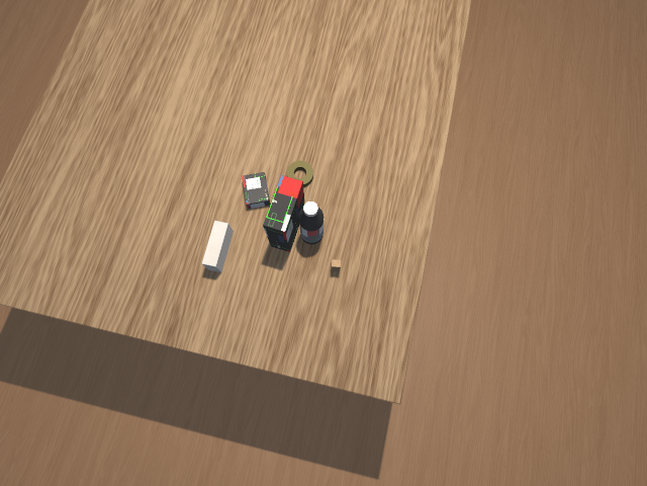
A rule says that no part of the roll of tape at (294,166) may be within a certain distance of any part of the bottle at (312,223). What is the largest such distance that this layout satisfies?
approx. 10 cm

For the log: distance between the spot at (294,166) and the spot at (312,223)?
approx. 23 cm

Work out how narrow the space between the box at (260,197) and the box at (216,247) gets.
approx. 7 cm

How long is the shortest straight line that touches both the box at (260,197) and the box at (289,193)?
approx. 4 cm

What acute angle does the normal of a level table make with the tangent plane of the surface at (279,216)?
approx. 90 degrees

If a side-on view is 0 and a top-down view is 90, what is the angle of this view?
approx. 74 degrees

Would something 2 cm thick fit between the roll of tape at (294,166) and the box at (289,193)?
yes

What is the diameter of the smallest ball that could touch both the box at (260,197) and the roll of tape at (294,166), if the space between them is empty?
approx. 5 cm

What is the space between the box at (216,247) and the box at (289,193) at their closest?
approx. 10 cm

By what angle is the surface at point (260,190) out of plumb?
approx. 90 degrees

